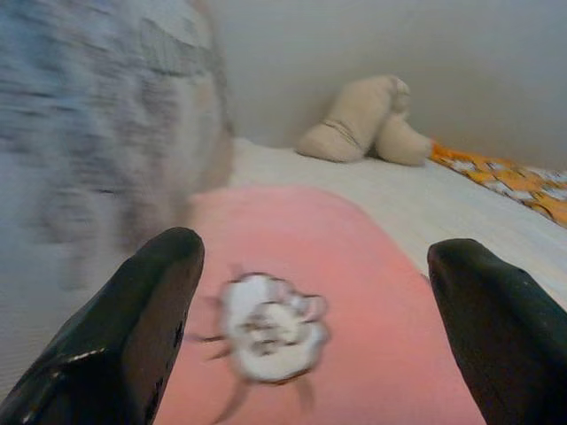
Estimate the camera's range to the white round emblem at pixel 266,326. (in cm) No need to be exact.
I'd say 23 cm.

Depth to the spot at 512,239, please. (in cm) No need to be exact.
It's 75 cm away.

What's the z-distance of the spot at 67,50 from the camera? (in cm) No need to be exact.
Somewhere near 19 cm.

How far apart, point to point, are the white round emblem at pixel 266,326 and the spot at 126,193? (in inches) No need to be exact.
I'd say 5 in.

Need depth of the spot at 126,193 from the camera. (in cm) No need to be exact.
About 25 cm from the camera.

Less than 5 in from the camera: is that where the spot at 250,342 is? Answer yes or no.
No

